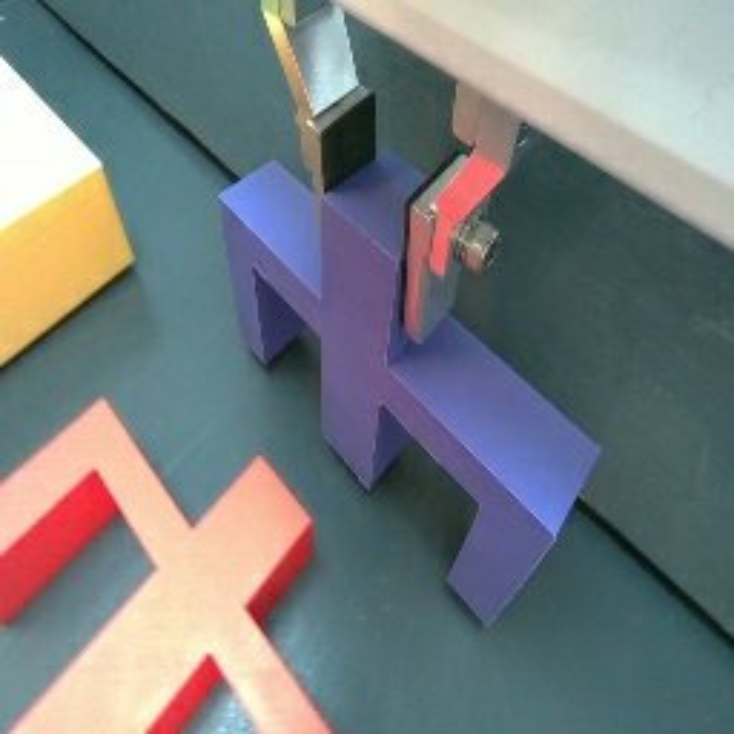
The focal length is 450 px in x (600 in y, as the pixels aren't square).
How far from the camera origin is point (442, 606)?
18.9cm

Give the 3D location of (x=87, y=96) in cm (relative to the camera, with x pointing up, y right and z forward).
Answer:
(15.4, -20.5, 33.5)

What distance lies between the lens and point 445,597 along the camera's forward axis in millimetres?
191

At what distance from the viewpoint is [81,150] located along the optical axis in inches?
8.65

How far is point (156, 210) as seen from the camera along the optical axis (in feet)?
0.934

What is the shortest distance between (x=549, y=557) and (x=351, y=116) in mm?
165

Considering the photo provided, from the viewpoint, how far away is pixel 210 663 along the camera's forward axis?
15.5cm

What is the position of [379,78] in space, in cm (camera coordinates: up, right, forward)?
(11.7, 1.1, 24.0)

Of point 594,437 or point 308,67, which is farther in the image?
point 594,437

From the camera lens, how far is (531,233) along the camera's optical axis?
21.0 centimetres

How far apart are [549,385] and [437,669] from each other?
0.352ft

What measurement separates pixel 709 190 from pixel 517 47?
0.031 metres

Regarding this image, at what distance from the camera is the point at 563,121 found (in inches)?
2.72

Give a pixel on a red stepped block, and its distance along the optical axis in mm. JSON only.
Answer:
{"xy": [193, 586], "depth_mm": 157}

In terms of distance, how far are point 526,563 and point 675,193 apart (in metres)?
0.097

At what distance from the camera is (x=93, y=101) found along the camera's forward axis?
1.088 feet

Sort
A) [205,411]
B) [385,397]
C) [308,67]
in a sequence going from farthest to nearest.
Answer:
[205,411] > [385,397] > [308,67]

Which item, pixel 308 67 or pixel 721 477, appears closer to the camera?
pixel 308 67
